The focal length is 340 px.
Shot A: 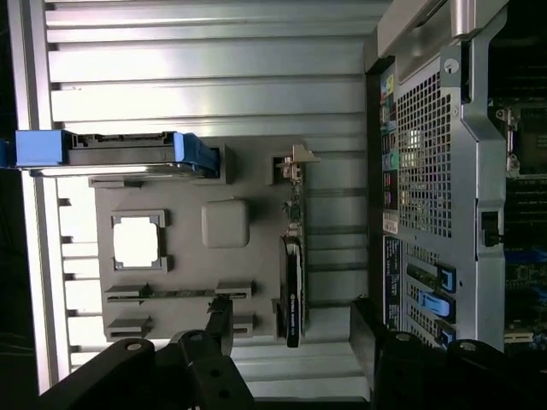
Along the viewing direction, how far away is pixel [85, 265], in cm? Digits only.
35.8
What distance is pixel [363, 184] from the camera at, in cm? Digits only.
35.3
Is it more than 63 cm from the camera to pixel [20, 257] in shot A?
yes
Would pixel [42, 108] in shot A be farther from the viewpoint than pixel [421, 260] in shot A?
yes
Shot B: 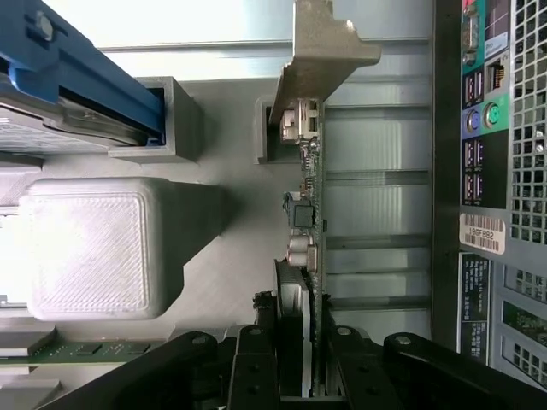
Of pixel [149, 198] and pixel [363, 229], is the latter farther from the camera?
yes
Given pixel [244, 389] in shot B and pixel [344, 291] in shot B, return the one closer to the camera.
pixel [244, 389] in shot B
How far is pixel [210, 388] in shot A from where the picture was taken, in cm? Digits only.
7.7
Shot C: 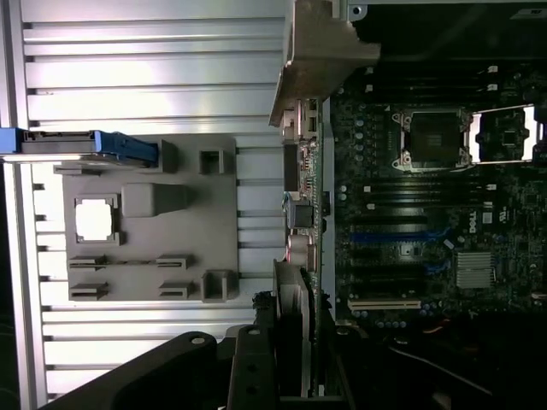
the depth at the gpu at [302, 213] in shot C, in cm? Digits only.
14.2
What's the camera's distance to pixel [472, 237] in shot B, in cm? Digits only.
18.1
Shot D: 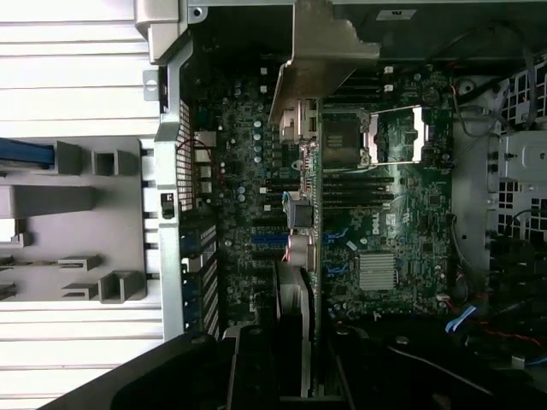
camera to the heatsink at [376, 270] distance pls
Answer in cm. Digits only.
40.8
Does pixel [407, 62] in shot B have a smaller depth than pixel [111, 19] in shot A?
yes
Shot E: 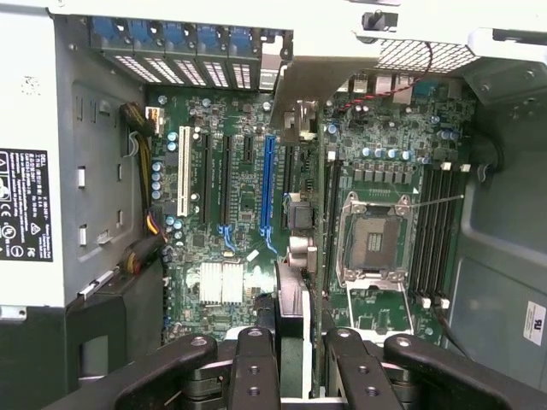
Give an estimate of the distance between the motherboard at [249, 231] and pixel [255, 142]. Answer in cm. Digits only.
9.0
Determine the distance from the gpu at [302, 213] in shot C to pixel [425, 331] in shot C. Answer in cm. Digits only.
33.4
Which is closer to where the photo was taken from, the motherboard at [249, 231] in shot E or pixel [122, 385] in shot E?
pixel [122, 385] in shot E
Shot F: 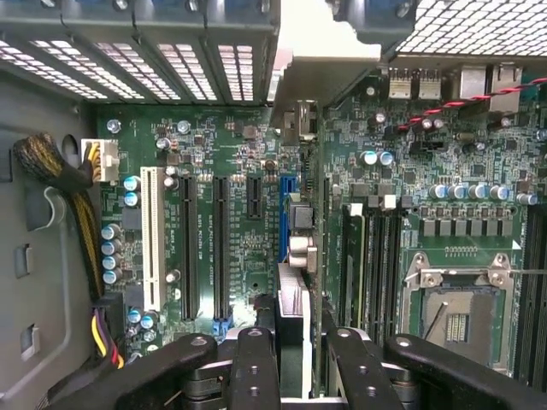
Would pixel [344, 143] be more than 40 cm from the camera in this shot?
no
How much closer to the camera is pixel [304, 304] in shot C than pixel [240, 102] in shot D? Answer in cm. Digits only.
27.4
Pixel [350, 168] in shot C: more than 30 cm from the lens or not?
yes
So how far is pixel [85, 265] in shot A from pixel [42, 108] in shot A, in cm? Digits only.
17.1
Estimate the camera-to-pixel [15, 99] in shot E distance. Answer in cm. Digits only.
18.0
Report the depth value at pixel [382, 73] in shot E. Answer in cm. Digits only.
30.2
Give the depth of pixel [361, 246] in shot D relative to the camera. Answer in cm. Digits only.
41.1
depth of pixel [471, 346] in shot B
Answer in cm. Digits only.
19.7
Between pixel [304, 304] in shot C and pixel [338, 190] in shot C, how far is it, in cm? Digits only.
29.4
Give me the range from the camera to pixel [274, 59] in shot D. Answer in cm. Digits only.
38.4
